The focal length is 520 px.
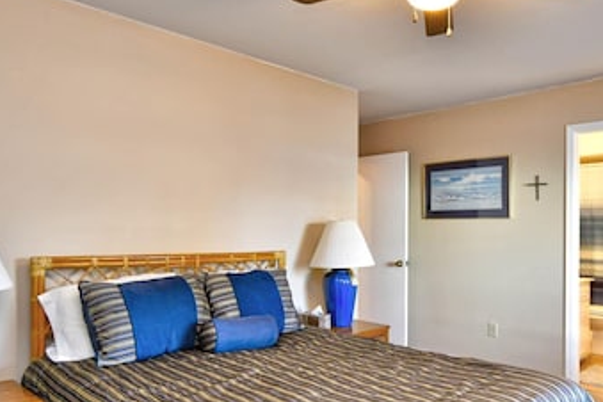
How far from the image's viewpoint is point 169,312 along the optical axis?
267cm

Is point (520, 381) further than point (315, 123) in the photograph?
No

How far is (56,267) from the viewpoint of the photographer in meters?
2.82

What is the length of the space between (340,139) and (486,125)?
54.4 inches

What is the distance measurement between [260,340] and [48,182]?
137 centimetres

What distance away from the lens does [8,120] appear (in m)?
2.77

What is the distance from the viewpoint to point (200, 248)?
341cm

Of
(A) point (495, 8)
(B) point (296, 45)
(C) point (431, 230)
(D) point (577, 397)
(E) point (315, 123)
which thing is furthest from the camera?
(C) point (431, 230)

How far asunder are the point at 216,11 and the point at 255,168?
1.12 meters

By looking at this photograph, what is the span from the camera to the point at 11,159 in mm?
2768

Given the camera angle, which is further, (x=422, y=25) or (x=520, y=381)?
(x=422, y=25)

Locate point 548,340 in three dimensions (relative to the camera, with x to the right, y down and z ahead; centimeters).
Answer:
(202, 114, 398)

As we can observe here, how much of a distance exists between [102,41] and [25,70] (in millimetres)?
435

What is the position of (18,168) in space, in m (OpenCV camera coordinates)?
(-1.38, -0.16, 2.79)

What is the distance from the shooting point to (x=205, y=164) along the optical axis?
136 inches

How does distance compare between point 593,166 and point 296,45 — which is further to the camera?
point 593,166

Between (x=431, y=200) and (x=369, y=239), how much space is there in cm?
73

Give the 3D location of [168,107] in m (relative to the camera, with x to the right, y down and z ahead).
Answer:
(-0.79, -0.56, 3.31)

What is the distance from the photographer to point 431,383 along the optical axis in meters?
2.03

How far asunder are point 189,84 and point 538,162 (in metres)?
2.80

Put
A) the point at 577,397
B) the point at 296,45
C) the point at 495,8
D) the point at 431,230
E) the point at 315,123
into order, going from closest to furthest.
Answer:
the point at 577,397 < the point at 495,8 < the point at 296,45 < the point at 315,123 < the point at 431,230

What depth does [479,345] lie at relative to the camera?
4473 millimetres

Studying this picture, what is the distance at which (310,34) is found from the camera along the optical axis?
10.5 ft
